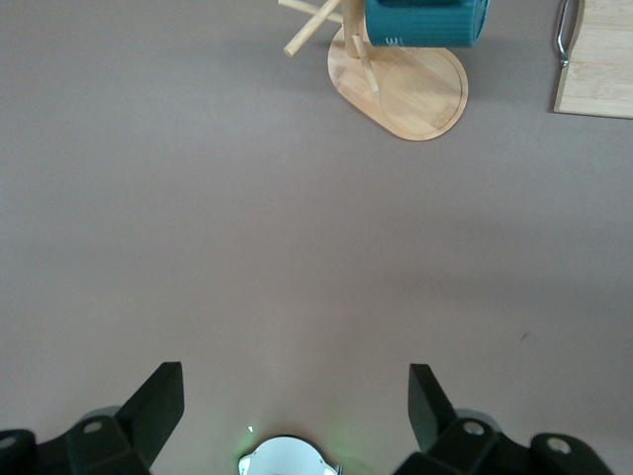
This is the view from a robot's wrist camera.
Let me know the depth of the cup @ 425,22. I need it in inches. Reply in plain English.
The cup @ 425,22 is at a depth of 13.2 inches.
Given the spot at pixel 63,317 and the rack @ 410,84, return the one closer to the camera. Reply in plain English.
Of the spot at pixel 63,317 and the rack @ 410,84, the camera is closer to the rack @ 410,84.
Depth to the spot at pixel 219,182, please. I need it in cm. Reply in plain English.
Looking through the camera, the spot at pixel 219,182 is about 62.8 centimetres away.
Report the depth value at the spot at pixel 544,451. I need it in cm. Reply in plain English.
Looking through the camera, the spot at pixel 544,451 is about 9.4 centimetres away.
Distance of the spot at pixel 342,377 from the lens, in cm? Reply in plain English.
The depth of the spot at pixel 342,377 is 68.5 centimetres.
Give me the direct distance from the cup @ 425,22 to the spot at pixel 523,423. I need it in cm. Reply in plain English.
In the real scene, the cup @ 425,22 and the spot at pixel 523,423 are separated by 67.2 centimetres, point to point.
